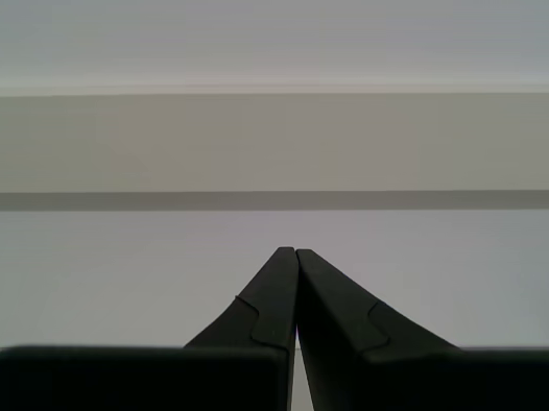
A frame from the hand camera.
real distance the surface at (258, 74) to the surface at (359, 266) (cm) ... 25.2
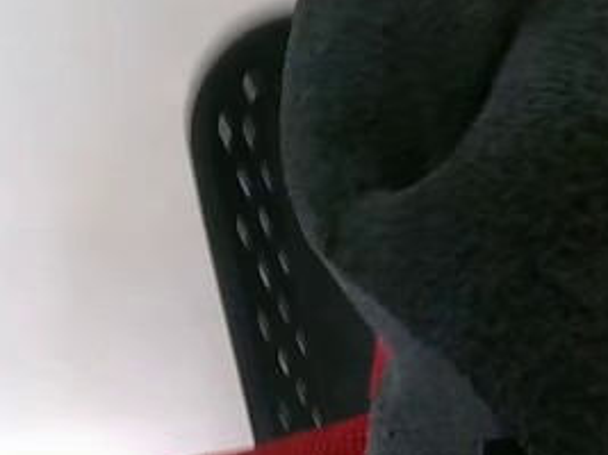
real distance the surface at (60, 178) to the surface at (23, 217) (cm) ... 1.5
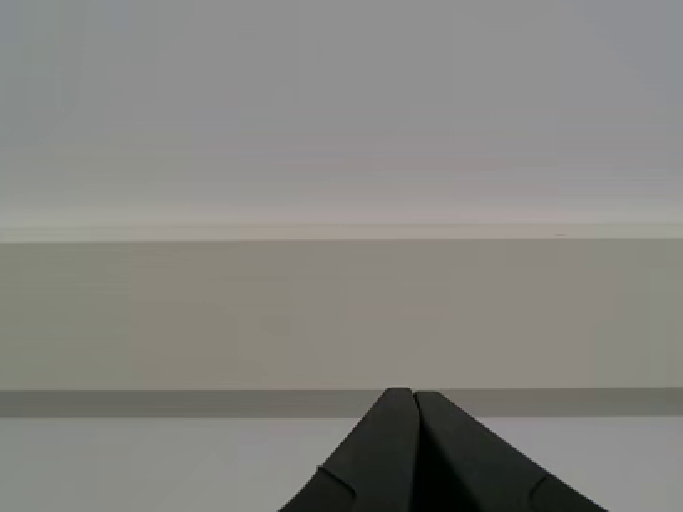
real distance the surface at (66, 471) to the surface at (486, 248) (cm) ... 34.4
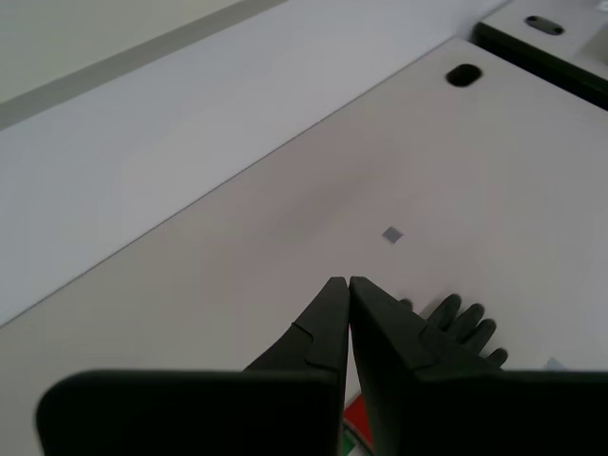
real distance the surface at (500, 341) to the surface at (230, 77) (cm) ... 52.8
